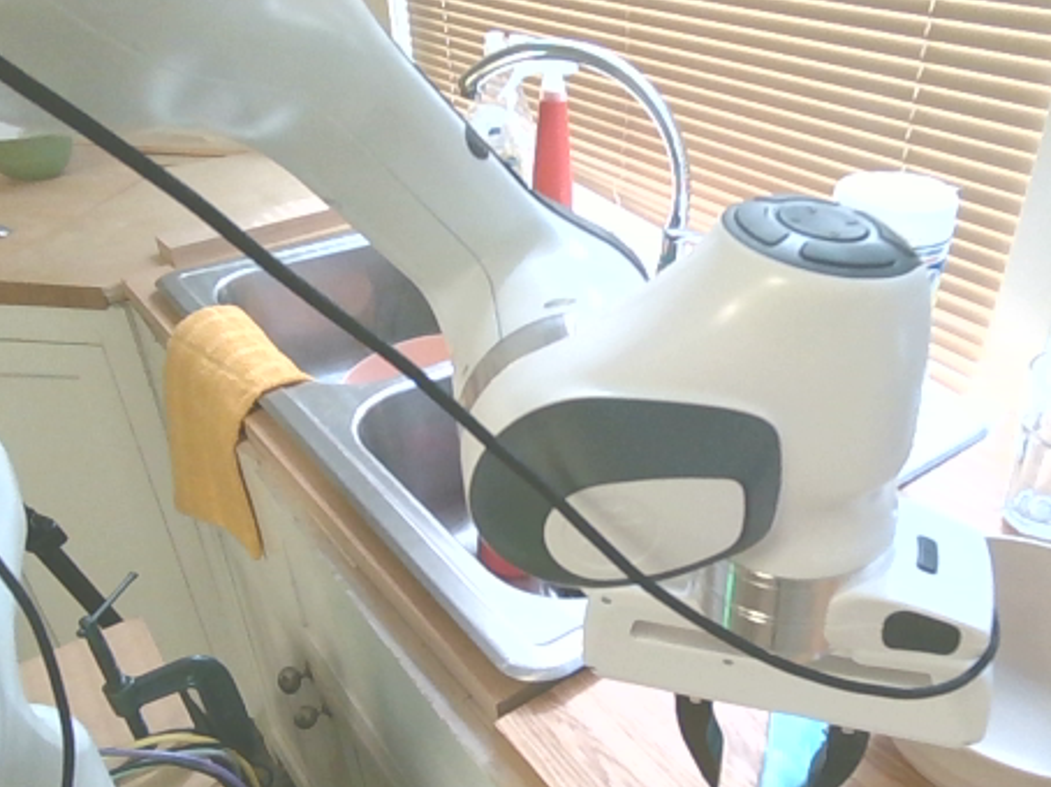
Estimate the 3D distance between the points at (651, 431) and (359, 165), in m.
0.15
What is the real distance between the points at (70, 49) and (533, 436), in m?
0.16
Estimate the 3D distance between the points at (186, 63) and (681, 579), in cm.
28.9
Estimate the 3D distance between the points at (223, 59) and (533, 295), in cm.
14.1
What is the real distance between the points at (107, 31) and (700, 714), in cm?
39.7
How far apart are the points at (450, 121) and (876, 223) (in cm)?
16.1
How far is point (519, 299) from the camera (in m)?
0.35
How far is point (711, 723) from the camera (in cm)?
48.5
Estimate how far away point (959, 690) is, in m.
0.40
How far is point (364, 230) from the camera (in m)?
0.36
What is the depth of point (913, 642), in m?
0.38
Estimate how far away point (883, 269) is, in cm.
28.8
